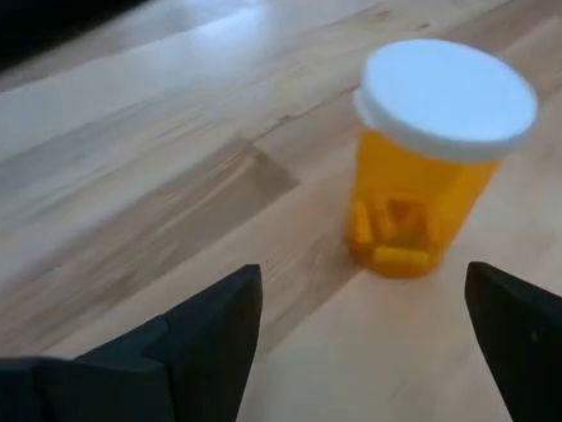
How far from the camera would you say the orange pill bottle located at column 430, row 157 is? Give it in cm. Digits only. 9.4
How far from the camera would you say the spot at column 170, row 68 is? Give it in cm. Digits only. 21.9
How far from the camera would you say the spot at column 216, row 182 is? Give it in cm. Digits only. 17.1
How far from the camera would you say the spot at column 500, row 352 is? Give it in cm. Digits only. 8.2
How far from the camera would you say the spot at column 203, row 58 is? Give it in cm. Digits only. 22.6
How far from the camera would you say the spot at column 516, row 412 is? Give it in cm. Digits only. 7.7
